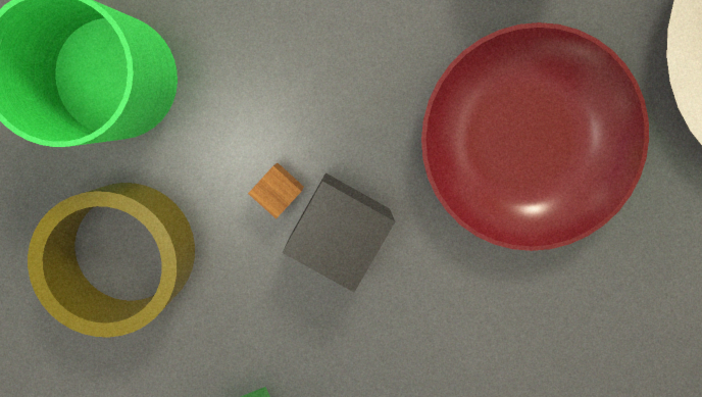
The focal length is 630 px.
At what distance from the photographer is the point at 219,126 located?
1.432ft

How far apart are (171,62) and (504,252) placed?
0.27 meters

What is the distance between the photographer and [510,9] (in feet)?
1.40

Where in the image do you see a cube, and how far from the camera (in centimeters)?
(340, 233), 39.4 centimeters

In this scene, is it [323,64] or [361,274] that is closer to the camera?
[361,274]

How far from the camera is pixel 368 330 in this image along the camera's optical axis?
45.7 cm

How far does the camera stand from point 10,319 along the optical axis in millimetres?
455

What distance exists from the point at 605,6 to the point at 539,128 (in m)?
0.09

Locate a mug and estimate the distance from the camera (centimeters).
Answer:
(70, 69), 42.7 centimeters

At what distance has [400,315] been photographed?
17.95 inches

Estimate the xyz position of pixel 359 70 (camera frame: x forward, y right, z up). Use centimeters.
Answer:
(43.1, 0.6, 8.8)

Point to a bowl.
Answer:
(535, 136)

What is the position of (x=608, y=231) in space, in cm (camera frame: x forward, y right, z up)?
(44.8, 18.3, -2.3)

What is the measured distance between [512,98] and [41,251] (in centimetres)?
32.5

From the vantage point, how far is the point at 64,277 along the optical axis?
426 millimetres

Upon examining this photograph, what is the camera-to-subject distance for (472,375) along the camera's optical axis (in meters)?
0.46

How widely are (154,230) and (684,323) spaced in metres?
0.38

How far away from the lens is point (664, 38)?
1.408ft

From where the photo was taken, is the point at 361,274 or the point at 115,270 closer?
the point at 361,274
